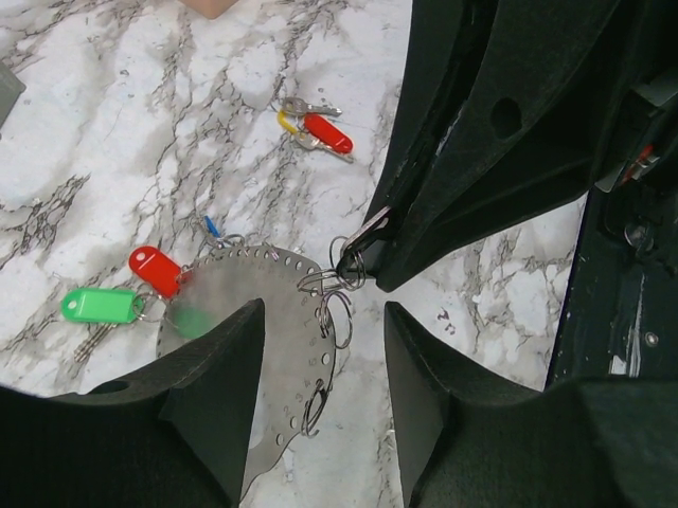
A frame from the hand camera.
Which of right or left would make the claim 'the green key located at [86, 304] isn't on the gripper's ___' the truth, judging by the camera view?
[1] left [2] right
2

In the camera's view, which way, left or right, should the green key located at [86, 304] be pushed to move it away from the gripper?
[1] right [2] left
2

